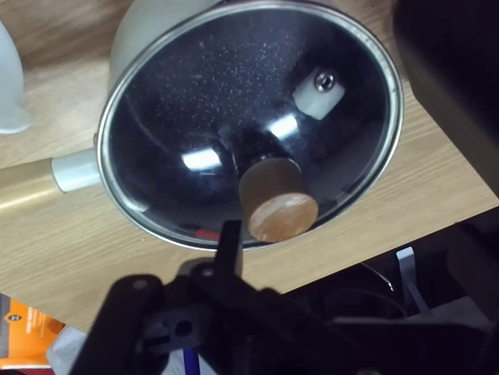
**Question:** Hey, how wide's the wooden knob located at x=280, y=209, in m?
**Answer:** roughly 0.031 m

